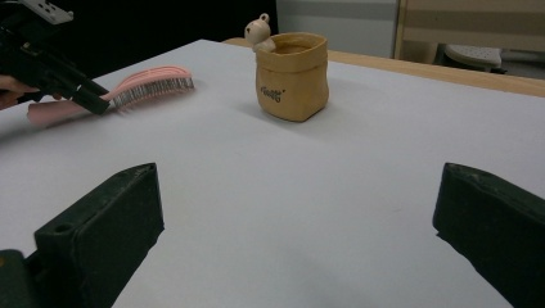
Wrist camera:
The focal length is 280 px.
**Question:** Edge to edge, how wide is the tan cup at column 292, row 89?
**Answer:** roughly 0.08 meters

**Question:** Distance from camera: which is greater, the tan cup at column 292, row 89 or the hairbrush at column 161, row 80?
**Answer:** the hairbrush

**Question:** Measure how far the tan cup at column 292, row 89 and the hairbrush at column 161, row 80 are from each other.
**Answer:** roughly 0.22 meters

